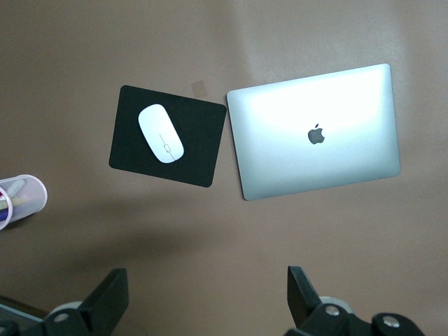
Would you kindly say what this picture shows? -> It shows a closed silver laptop, a white mouse on a black pad, and a white cup lying on its side on a brownish surface, with dark gripper parts at the bottom.
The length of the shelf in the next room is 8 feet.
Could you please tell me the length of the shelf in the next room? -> The shelf in the next room is 8 feet long.
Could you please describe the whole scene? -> A closed silver laptop lies on a plain brownish surface, next to a black mouse pad with a white computer mouse on it. A white cup holding what look like pens lies on its side at the left edge. Dark gripper parts show along the bottom of the view.
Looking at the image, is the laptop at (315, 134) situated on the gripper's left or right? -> Right
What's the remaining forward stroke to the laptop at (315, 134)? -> About 14.0 inches
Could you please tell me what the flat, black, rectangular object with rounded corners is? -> A mouse pad.
